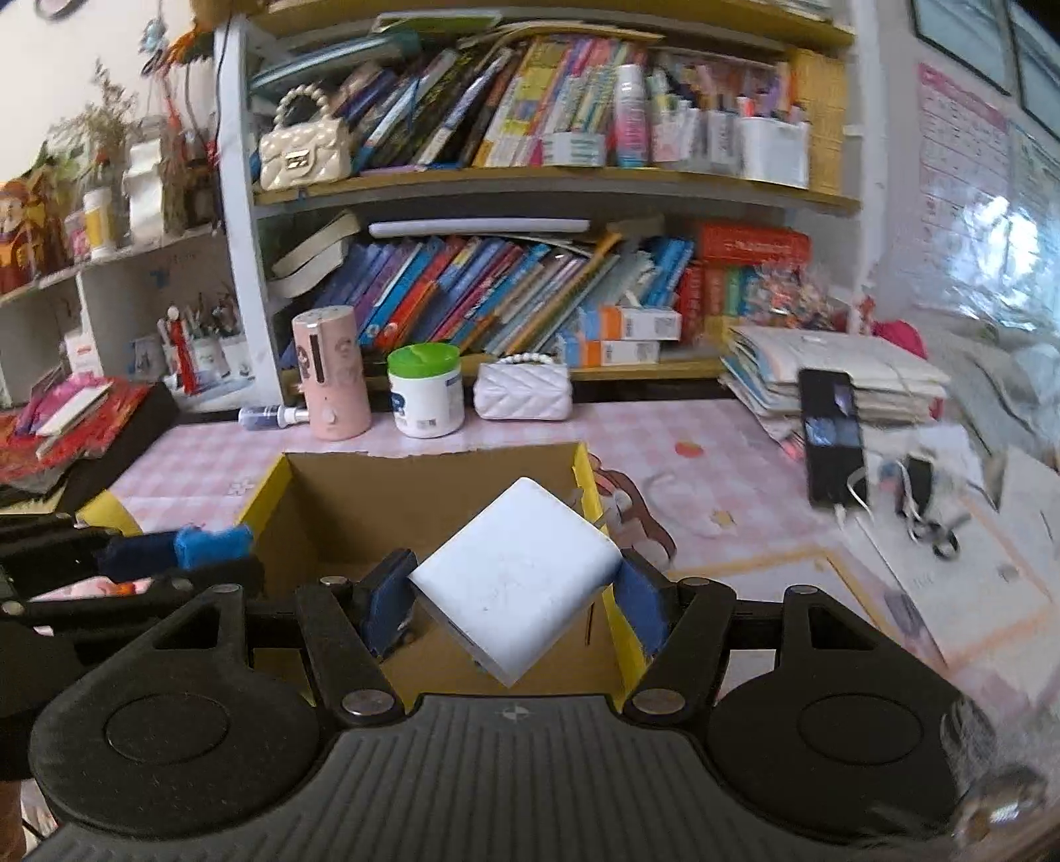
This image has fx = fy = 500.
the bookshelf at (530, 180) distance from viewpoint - 0.61 meters
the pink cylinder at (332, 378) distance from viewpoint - 0.59 meters
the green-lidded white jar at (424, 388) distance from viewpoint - 0.59 meters
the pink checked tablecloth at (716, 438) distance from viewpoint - 0.60 meters
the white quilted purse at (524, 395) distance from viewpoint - 0.63 meters
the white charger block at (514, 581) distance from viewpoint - 0.12 meters
